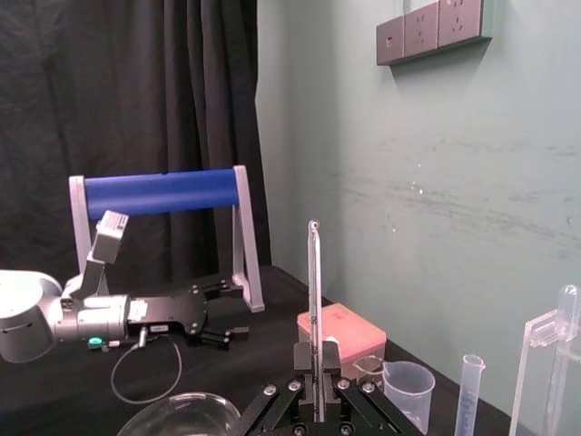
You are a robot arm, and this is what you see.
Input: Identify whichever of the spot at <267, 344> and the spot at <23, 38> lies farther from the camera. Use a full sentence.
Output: Of the spot at <267, 344> and the spot at <23, 38>, the one with the larger depth is the spot at <23, 38>.
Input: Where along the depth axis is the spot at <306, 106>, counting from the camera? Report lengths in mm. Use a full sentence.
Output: The spot at <306, 106> appears at a camera distance of 1190 mm.
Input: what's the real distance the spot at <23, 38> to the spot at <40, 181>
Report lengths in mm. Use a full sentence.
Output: The vector from the spot at <23, 38> to the spot at <40, 181> has a length of 436 mm.
